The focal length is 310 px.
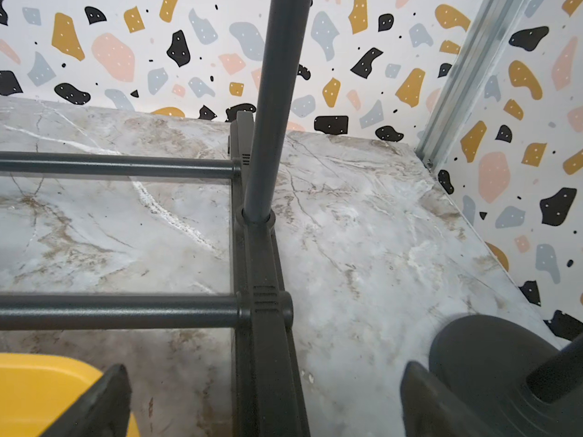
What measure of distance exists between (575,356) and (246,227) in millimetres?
200

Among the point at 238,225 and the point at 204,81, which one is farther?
the point at 204,81

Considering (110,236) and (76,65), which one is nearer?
(110,236)

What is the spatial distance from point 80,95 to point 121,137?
13.2 centimetres

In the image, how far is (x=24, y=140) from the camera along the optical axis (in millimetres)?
327

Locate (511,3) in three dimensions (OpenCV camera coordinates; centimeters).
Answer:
(25.9, -23.9, 38.0)

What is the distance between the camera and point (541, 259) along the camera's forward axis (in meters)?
0.337

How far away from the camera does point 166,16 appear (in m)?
0.371

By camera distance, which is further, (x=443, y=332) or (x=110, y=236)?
(x=110, y=236)

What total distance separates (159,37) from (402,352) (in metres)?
0.426

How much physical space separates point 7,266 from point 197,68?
1.016 ft

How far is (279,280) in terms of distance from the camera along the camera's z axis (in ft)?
0.683

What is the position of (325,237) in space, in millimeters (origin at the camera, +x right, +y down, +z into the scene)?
(31, 16, 307)

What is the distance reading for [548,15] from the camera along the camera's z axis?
349 mm

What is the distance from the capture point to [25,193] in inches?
10.62

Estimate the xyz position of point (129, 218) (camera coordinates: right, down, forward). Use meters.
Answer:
(-0.150, 0.000, 0.274)

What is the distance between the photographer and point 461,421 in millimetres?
76

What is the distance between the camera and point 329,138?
1.563ft

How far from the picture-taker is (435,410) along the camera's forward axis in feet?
0.269

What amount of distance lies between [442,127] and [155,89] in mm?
424

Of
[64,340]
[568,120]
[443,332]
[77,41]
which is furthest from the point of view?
[77,41]

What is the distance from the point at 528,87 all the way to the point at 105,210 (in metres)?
0.465

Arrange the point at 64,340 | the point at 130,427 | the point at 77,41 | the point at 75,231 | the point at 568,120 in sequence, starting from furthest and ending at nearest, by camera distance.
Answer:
1. the point at 77,41
2. the point at 568,120
3. the point at 75,231
4. the point at 64,340
5. the point at 130,427
